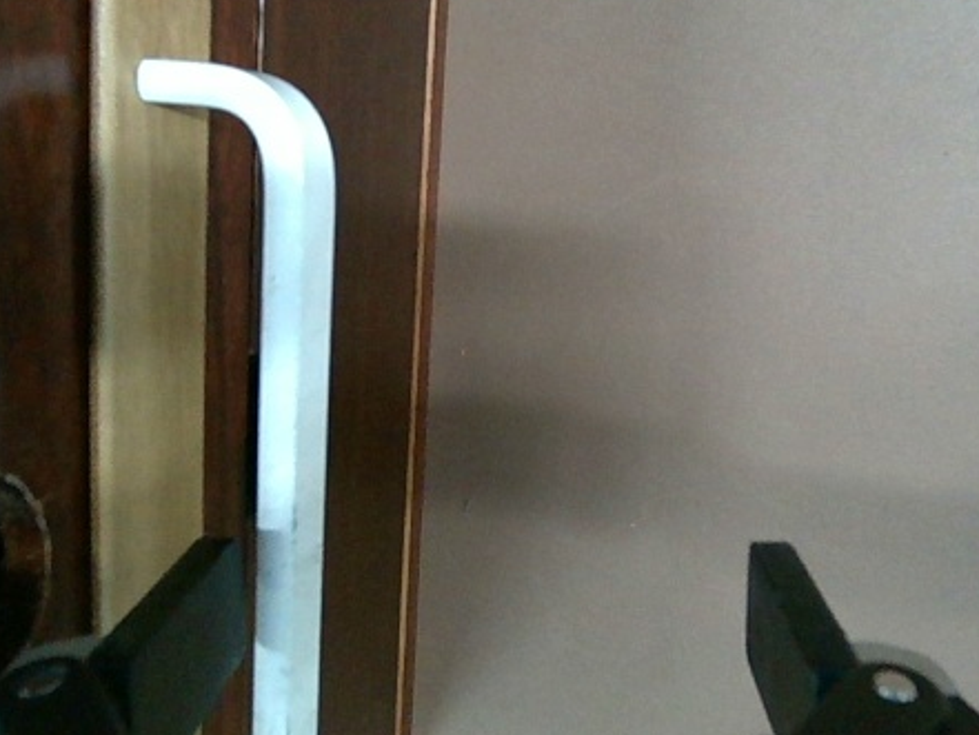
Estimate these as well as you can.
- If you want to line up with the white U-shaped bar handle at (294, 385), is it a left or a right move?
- Left
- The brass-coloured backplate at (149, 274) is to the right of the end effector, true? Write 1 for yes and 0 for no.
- 0
